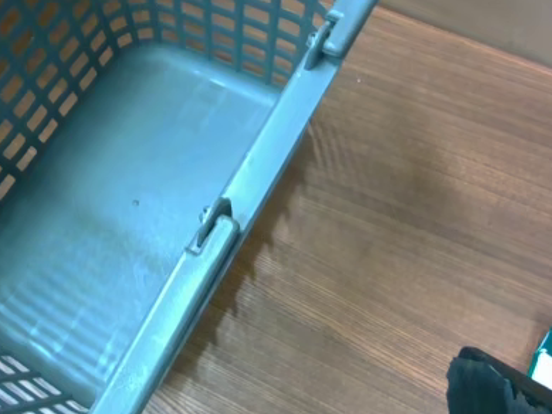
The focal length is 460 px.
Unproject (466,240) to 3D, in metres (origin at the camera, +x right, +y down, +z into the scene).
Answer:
(0.183, 0.033, 0.479)

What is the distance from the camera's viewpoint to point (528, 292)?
1.516 ft

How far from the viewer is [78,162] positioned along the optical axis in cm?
46.0

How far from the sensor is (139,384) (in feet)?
0.526

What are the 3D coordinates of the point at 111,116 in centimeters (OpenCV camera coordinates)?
(-17.9, -9.8, 48.1)

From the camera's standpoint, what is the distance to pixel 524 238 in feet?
1.582

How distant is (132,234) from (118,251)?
0.071 ft

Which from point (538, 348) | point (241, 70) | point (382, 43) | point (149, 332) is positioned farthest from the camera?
point (382, 43)

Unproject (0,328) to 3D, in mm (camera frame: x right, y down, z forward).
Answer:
(-259, 115, 400)

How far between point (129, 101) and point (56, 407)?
0.313 m

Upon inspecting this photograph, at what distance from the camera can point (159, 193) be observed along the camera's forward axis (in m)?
0.460

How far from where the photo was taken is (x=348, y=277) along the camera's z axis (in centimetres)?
46.0

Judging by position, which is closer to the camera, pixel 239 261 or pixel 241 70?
pixel 239 261

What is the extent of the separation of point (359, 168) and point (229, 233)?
33.7 centimetres

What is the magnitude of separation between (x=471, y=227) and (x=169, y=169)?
12.11 inches

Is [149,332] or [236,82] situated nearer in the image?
[149,332]

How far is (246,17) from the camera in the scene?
1.394 ft

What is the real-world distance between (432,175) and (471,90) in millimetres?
119

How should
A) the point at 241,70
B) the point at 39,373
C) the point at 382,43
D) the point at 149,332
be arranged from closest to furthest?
the point at 149,332 → the point at 39,373 → the point at 241,70 → the point at 382,43

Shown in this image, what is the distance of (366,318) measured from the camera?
0.446 meters

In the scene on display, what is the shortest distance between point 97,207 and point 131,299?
0.332 feet

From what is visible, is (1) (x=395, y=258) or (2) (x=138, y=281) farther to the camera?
(1) (x=395, y=258)

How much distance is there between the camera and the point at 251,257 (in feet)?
1.517
